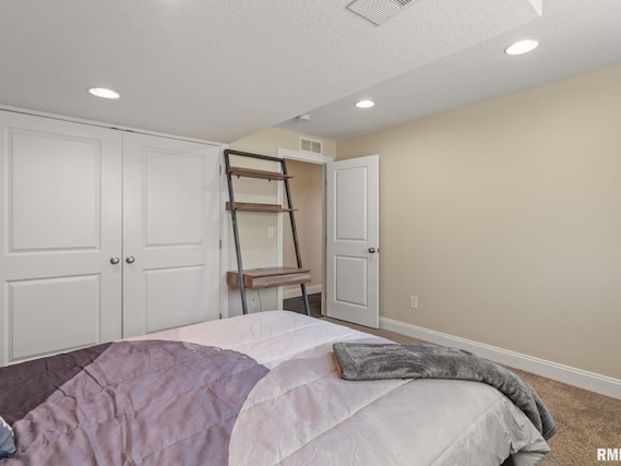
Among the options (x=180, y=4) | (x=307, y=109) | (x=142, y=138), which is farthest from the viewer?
(x=142, y=138)

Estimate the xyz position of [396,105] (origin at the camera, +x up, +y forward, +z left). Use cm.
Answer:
(116, 300, -78)

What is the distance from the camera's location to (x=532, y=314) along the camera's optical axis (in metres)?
2.69

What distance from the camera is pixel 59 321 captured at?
2.39 meters

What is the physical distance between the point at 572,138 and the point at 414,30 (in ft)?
5.91

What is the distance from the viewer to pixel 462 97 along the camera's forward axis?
2838 millimetres

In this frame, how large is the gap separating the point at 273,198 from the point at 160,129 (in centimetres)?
132

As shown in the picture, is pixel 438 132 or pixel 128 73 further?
pixel 438 132

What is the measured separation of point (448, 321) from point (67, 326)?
10.7ft

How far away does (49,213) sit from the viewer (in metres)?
2.35

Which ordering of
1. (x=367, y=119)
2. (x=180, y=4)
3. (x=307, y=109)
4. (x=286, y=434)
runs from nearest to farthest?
(x=286, y=434), (x=180, y=4), (x=307, y=109), (x=367, y=119)

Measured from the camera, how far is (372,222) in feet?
12.1

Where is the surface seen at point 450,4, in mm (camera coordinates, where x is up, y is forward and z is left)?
(883, 1288, -539)

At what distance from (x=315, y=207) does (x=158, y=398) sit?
5.00 metres

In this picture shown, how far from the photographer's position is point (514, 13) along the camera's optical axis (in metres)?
1.33

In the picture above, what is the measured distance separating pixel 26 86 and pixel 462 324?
3.76 m

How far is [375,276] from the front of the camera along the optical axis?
3696 mm

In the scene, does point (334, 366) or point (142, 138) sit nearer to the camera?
point (334, 366)

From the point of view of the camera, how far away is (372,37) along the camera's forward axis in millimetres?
1483

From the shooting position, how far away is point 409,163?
3489 millimetres

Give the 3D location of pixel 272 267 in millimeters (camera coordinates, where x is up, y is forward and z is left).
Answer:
(-382, 3582, 421)

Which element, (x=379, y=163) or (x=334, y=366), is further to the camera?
(x=379, y=163)

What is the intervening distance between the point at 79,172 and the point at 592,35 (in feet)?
11.5
